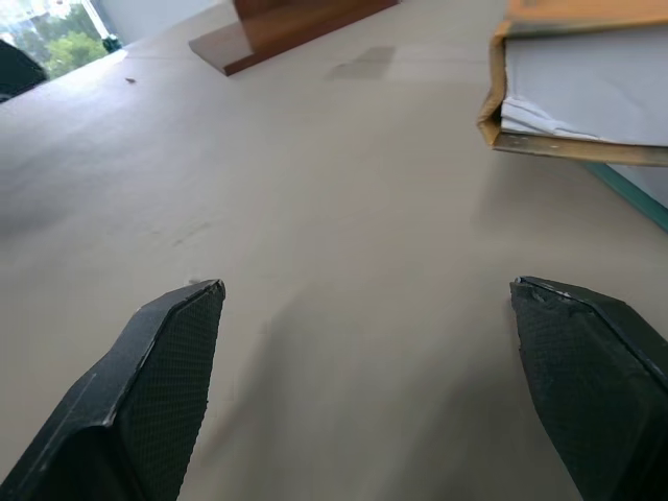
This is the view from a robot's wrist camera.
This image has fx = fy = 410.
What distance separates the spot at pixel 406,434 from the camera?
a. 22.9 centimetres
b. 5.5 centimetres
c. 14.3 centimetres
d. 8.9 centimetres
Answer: d. 8.9 centimetres
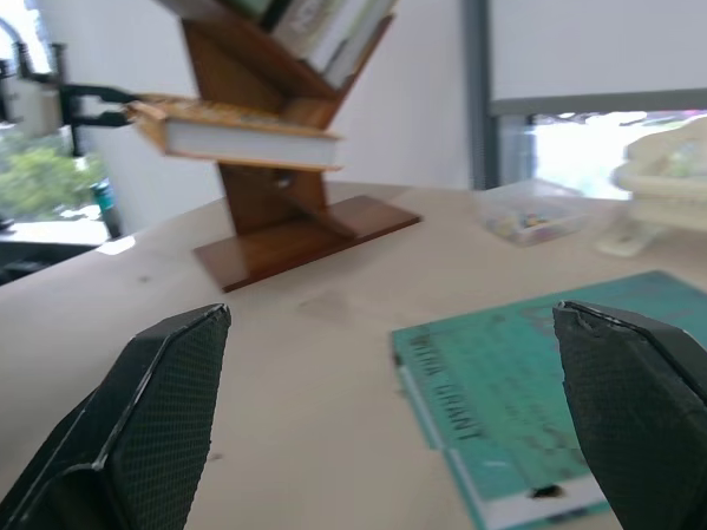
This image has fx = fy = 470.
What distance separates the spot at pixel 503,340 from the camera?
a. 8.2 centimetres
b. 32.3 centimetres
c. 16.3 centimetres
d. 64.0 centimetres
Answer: b. 32.3 centimetres
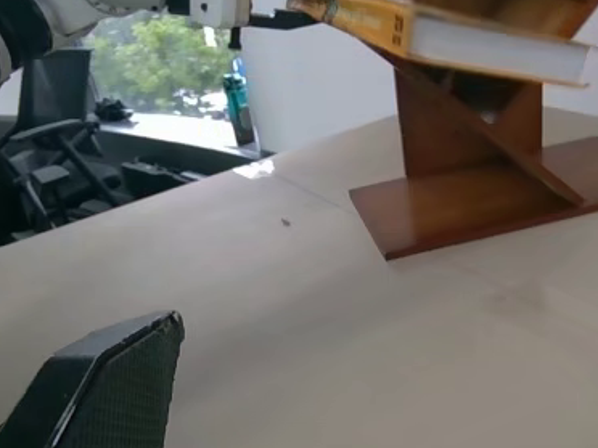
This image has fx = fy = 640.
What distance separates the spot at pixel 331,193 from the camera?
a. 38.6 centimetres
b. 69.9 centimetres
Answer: b. 69.9 centimetres
